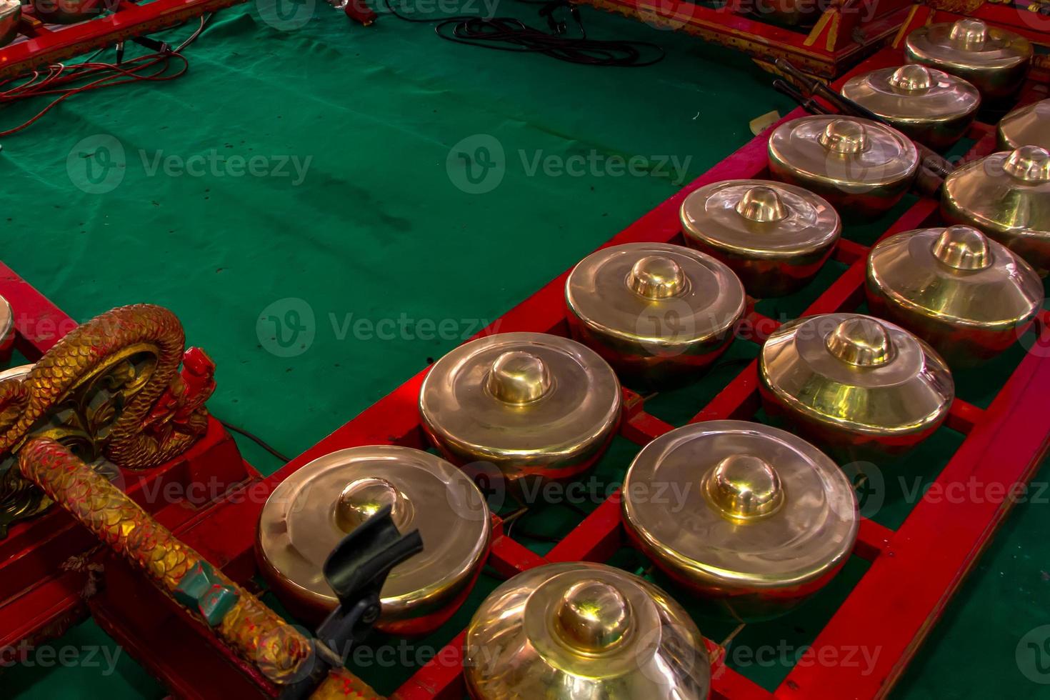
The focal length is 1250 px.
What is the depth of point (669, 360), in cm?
136.9
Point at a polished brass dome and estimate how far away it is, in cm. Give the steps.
Position in the image: (355, 502)
Opposite edges: (258, 527), (487, 536)
Span in the image = sqrt((487 - 258)^2 + (536 - 527)^2) = 229 px
Actual span: about 21.4 cm
Distance = focal length * actual span / span in the image = 1250 * 21.4 / 229 = 116.8 cm
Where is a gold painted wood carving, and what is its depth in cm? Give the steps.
Position in the image: (165, 559)
Opposite edges: (26, 446), (299, 666)
Span in the image = sqrt((299 - 26)^2 + (666 - 446)^2) = 351 px
Actual span: about 28.8 cm
Distance = focal length * actual span / span in the image = 1250 * 28.8 / 351 = 102.6 cm
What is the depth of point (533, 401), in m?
1.284
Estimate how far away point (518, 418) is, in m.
1.274
